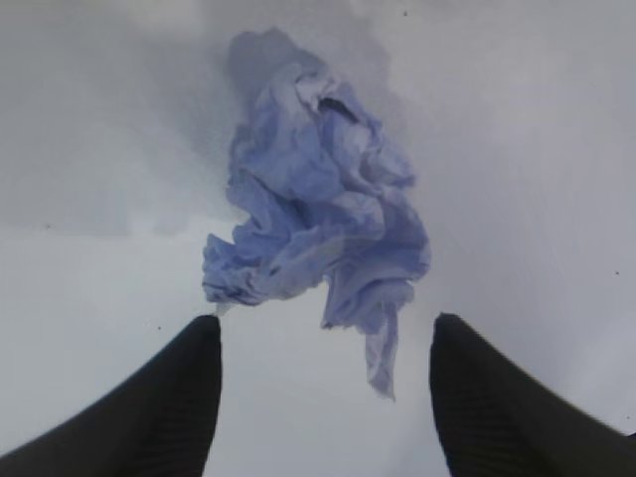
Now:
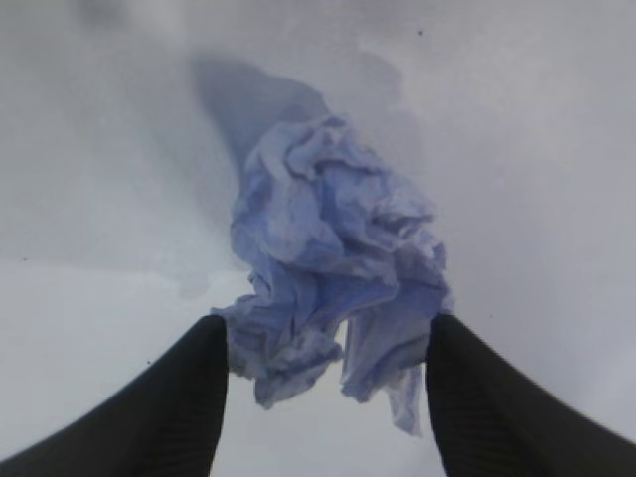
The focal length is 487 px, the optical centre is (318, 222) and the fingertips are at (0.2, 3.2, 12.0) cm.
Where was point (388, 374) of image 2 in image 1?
[366, 311]
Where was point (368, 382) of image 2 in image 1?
[345, 315]
